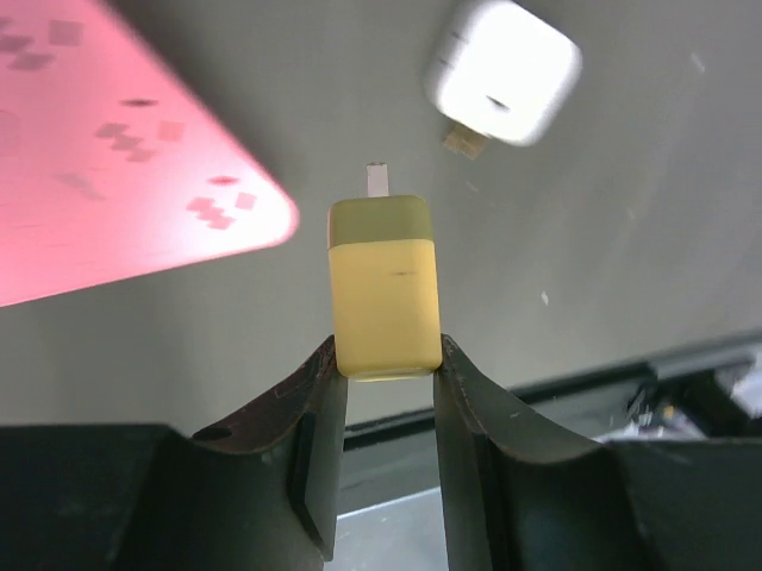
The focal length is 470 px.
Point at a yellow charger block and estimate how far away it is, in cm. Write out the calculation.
Location: (382, 261)
Edges: (332, 292), (436, 284)
Apparent span = √((436 - 332)² + (292 - 284)²) = 104 px
Actual span ≈ 2.6 cm
Distance from the camera = focal length × actual span / apparent span = 470 × 2.6 / 104 = 11.8 cm
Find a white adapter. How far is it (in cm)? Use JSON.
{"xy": [504, 74], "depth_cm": 22.6}
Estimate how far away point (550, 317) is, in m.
0.405
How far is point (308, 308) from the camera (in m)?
0.304
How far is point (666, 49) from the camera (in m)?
0.267
